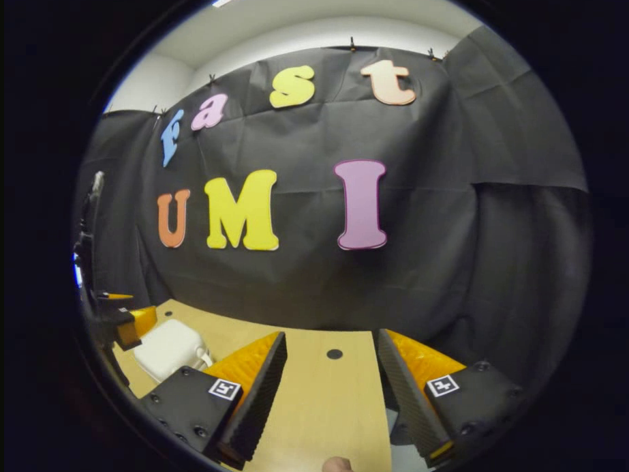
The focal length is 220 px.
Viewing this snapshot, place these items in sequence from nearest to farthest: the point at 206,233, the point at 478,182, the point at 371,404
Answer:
1. the point at 371,404
2. the point at 478,182
3. the point at 206,233

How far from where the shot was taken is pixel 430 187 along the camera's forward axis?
2.262 feet

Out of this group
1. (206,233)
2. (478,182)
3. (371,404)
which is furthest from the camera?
(206,233)

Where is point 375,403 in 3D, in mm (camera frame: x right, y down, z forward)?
(159, 518, 431)

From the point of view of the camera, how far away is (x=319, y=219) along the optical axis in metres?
0.743

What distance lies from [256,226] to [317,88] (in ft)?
2.161

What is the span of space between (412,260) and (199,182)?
946 mm

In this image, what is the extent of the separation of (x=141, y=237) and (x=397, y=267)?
1377 mm

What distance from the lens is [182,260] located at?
95.3 cm

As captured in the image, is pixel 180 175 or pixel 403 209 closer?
pixel 403 209

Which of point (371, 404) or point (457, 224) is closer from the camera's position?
point (371, 404)

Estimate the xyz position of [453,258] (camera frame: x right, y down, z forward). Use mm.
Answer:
(492, 82, 683)

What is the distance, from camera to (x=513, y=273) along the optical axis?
51.4 cm

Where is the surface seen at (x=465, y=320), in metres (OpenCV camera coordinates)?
(0.624, 0.386, 0.708)

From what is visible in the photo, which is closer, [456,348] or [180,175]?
[456,348]

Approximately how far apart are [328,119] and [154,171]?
0.987 m

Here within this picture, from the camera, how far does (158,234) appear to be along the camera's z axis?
992mm

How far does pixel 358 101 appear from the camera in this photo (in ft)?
2.227

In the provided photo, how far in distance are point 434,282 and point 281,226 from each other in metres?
0.592

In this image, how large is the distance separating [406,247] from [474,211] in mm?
313

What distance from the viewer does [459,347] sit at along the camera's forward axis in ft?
2.319

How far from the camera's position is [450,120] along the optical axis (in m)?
0.650

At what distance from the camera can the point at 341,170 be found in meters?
0.717
